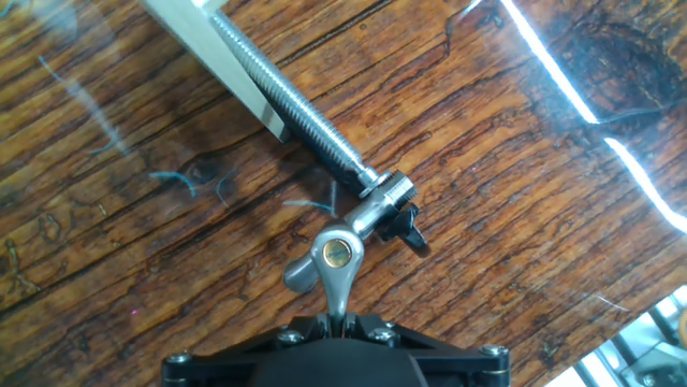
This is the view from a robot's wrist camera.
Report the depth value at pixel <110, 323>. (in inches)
16.3 inches

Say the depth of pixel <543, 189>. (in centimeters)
41.7 centimeters

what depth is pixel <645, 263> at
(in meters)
0.413 meters

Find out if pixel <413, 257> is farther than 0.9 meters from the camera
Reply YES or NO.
NO

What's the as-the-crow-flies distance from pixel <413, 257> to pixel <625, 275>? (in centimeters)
17.9 centimeters

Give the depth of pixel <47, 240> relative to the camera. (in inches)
16.5 inches

